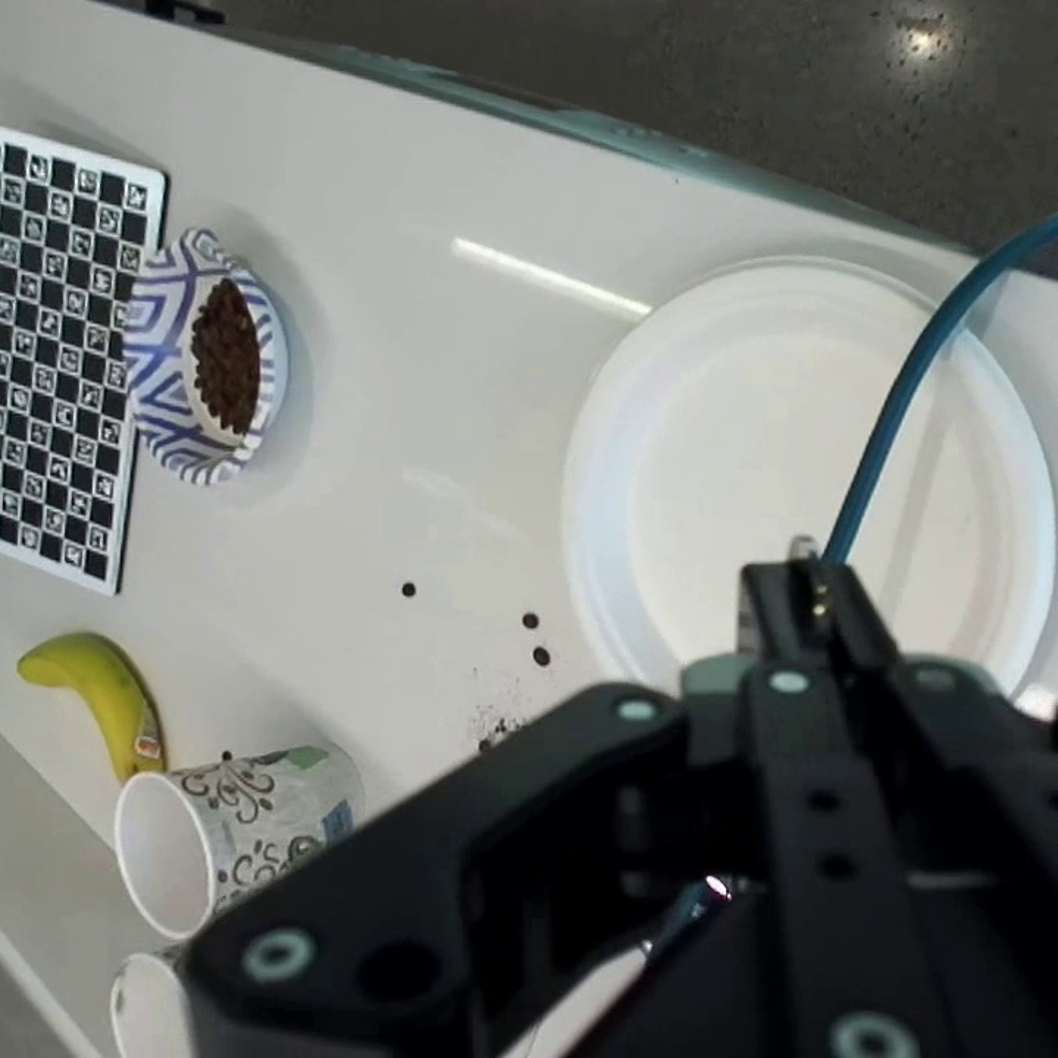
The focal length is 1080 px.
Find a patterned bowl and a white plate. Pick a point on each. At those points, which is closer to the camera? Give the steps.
Patterned bowl: at (188, 438), depth ≈ 68.2 cm
White plate: at (738, 391), depth ≈ 47.1 cm
Comparison: 47.1 < 68.2
Answer: white plate
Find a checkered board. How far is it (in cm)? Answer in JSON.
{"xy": [38, 215], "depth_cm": 74.1}
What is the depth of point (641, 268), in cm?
50.2
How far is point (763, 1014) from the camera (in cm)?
7.6
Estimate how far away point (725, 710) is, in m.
0.131
